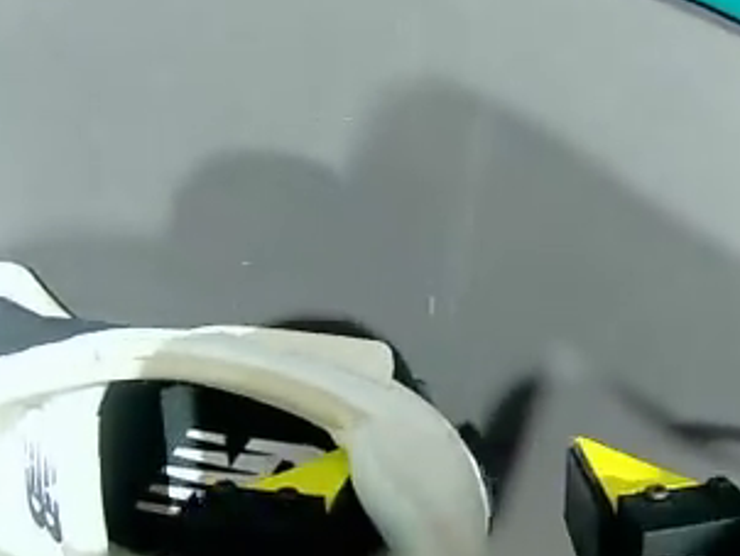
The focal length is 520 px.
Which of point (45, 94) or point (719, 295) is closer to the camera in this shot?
point (45, 94)

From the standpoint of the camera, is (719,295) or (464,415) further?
(719,295)

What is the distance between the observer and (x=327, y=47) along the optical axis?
209 mm

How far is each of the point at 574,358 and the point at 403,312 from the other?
7.6cm

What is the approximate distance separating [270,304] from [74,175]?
0.102 metres

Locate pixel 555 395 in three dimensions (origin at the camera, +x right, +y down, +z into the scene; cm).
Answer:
(7.6, 5.0, 20.3)

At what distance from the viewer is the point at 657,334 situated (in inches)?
8.34

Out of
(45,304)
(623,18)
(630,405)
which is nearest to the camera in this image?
(45,304)

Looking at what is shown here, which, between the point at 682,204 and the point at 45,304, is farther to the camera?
the point at 682,204

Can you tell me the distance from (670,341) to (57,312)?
268 millimetres

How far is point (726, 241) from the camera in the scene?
0.731 ft

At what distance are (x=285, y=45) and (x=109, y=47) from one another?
84mm

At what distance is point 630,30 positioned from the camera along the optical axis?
230 mm

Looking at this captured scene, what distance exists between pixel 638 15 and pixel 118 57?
0.266m

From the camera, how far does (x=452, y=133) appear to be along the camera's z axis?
8.30 inches

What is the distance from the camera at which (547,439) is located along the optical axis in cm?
20.0

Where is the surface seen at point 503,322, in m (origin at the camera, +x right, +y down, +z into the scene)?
(0.053, 0.018, 0.204)

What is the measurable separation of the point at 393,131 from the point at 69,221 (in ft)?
0.462

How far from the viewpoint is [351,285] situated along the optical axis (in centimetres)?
19.9

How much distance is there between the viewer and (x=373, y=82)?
209mm

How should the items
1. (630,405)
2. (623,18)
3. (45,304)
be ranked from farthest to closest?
1. (623,18)
2. (630,405)
3. (45,304)

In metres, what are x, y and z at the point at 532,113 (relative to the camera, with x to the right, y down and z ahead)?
(0.071, -0.074, 0.216)

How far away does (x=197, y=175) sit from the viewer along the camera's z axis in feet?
0.646
